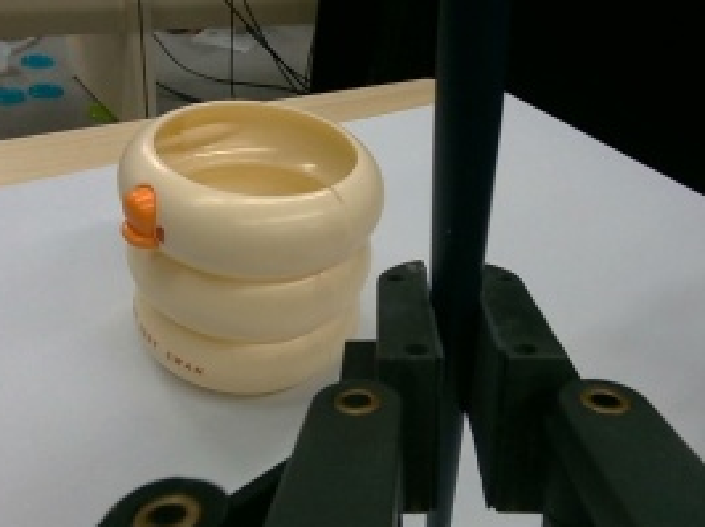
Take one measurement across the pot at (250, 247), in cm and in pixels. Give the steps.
Physical size ≈ 12.8 cm
Edges: (250, 101), (250, 393)
Size in the image = 393 − 101 = 292 px
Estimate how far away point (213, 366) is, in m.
0.232
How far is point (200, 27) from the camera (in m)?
1.553
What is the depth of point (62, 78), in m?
1.897
